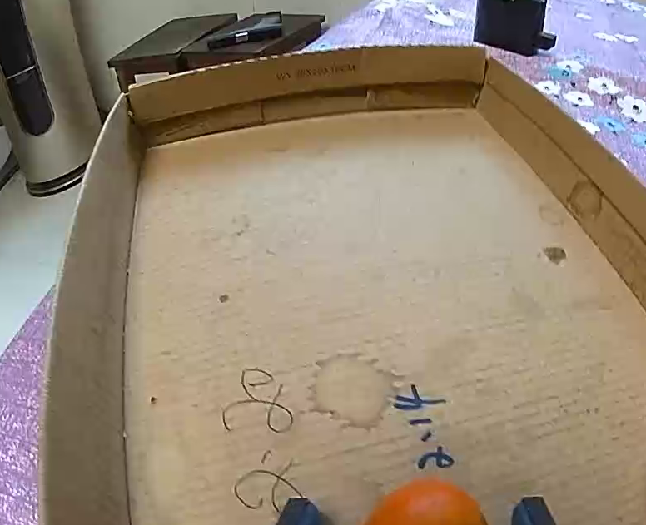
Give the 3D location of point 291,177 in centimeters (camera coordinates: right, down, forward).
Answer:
(-1.5, -3.9, 23.5)

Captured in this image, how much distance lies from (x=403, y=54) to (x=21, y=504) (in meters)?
0.270

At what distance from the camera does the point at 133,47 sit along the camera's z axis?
1.423 m

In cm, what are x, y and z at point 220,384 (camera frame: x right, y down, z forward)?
(-3.2, 3.6, 15.2)

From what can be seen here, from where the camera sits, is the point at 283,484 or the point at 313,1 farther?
the point at 313,1

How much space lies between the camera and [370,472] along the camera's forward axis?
12.9cm

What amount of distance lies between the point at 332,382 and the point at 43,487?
0.089m

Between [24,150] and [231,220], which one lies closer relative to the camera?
[231,220]

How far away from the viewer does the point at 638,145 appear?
0.284m

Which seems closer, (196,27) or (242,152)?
(242,152)

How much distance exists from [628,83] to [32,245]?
1.737 meters

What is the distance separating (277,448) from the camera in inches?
5.32

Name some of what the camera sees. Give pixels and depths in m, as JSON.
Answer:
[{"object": "cardboard tray", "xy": [90, 299], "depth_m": 0.150}]

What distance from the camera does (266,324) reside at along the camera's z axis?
16.9 centimetres

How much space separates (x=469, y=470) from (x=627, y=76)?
37.4 cm

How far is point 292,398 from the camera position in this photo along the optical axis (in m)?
0.147

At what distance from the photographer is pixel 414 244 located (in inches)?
7.89

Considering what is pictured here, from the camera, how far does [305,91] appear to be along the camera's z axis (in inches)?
10.76
